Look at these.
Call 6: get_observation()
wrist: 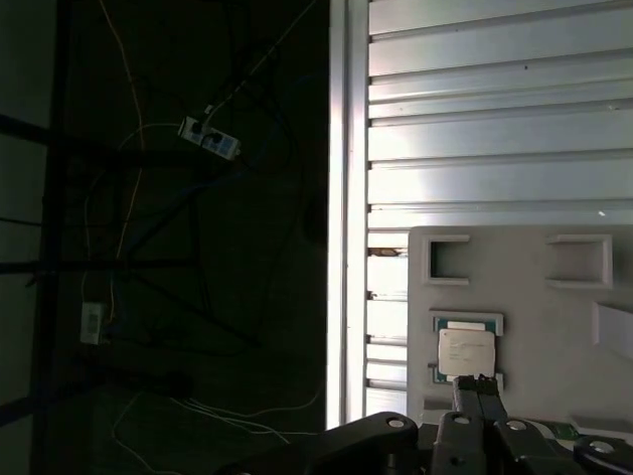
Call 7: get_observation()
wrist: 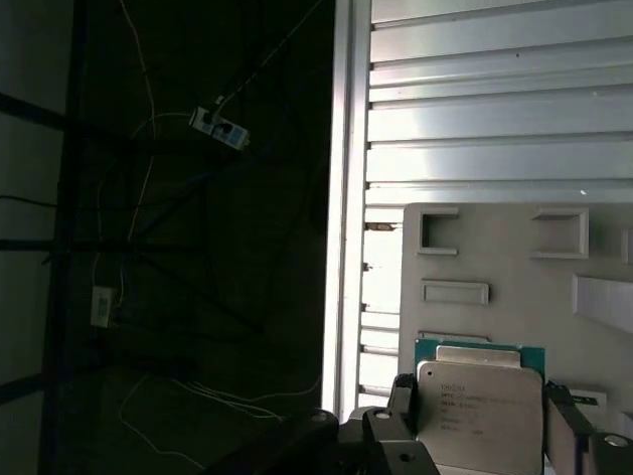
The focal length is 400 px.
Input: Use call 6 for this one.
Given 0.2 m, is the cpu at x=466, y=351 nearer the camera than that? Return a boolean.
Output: false
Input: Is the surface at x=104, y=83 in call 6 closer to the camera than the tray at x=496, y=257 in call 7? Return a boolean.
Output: false
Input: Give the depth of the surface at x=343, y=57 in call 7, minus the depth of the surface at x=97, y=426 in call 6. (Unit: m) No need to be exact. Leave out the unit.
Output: -1.0
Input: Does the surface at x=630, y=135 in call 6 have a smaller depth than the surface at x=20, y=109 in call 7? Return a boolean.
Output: true
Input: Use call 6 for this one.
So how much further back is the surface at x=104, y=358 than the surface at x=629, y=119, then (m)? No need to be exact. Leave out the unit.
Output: 1.1
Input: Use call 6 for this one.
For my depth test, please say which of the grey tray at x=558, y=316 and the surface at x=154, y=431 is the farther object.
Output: surface at x=154, y=431
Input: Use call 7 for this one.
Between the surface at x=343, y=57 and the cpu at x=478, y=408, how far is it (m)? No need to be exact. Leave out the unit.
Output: 0.3
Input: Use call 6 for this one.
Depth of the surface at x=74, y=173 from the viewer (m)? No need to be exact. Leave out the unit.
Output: 1.5
